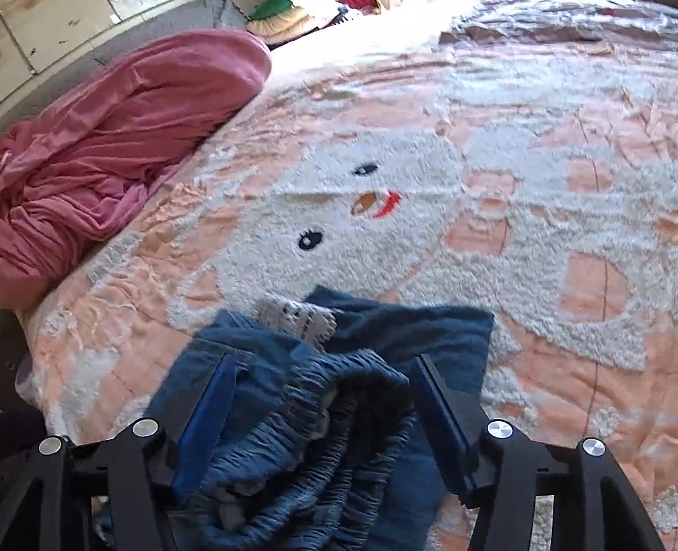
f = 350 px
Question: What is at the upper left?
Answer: It is a rumpled bundle of pink fabric, with a tiled surface behind it.

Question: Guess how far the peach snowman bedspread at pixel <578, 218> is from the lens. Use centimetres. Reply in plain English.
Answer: Roughly 21.4 cm.

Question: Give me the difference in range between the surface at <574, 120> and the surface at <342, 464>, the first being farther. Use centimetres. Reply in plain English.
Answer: I'd say 15.8 cm.

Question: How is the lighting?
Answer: The scene is lit brightly, with the top of the bed looking washed out and the lower left corner dark.

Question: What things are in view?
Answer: A patterned bedspread, blue denim clothing, a bundle of pink fabric, black gripper jaws and some other cloth items in the background.

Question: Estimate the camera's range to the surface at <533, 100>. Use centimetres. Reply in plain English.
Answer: Looks like 34.9 cm.

